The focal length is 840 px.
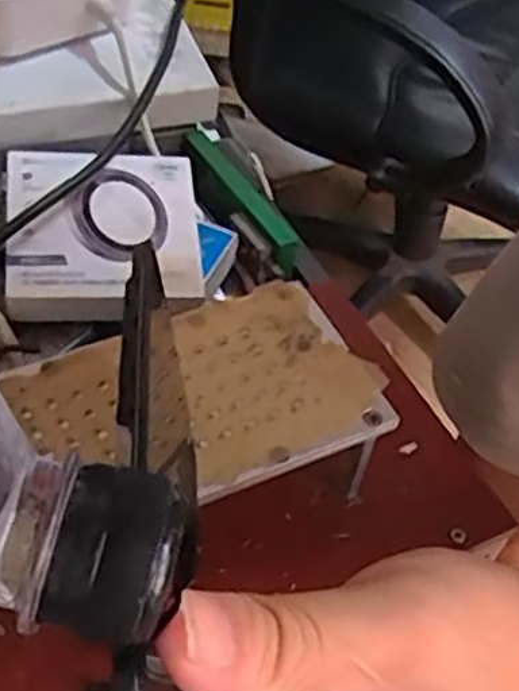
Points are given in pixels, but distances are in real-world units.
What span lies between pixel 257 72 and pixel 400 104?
215 mm

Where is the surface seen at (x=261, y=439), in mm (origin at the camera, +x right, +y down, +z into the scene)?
(1, 35, 304)

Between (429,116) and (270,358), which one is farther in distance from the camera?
(429,116)

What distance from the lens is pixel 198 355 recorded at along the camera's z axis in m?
0.327

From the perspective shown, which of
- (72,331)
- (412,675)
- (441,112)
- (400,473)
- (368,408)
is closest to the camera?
(412,675)

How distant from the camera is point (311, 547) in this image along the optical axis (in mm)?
337

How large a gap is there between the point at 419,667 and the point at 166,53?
46.7cm

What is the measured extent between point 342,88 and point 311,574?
3.887ft

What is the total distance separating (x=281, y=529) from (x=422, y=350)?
124.3cm

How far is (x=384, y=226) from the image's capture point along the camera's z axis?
1.641 meters

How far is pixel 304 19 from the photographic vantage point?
49.87 inches

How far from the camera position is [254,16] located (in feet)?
3.936

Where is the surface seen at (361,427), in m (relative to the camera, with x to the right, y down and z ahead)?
(0.039, 0.032, 0.313)

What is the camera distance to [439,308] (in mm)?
1598

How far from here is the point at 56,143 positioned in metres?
0.520

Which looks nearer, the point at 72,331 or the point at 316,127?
the point at 72,331

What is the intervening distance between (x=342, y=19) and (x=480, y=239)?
1.722ft

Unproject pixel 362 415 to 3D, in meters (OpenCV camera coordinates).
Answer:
(0.039, 0.027, 0.316)

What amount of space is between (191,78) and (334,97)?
900 mm

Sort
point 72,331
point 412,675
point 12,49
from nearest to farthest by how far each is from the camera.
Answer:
point 412,675
point 72,331
point 12,49

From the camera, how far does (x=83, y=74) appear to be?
0.534 metres

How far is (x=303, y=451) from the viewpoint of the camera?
0.996ft

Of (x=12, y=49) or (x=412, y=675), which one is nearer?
(x=412, y=675)
